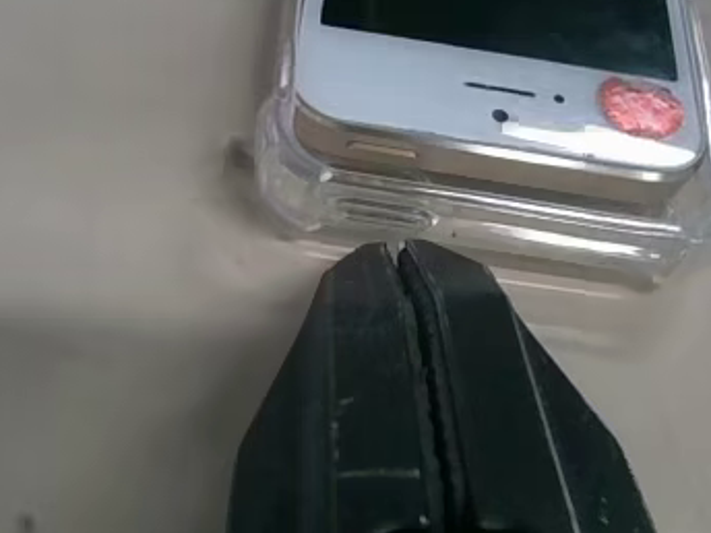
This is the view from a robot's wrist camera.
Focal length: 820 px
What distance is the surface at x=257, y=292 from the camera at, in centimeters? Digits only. 10.7
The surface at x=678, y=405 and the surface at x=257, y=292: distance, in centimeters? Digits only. 5.7
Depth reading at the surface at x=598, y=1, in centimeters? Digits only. 12.2
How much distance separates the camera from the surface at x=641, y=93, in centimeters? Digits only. 10.8
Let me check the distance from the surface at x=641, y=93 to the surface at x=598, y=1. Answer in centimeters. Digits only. 2.2
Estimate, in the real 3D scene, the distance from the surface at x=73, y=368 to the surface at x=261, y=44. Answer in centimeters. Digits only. 5.0
